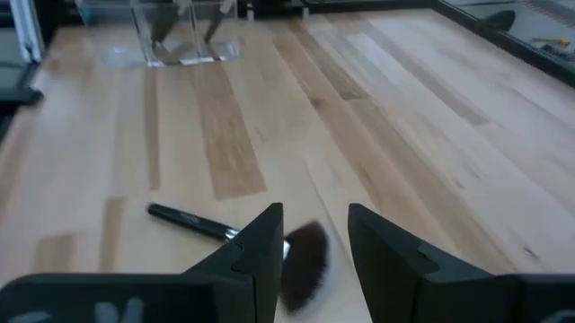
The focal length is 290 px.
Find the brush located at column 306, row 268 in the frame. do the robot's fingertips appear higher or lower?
higher
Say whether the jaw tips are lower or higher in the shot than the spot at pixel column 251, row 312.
higher
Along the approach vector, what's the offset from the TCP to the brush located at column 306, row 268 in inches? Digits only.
2.9
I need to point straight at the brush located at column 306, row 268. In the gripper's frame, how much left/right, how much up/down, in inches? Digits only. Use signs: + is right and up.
(0.1, -3.5)
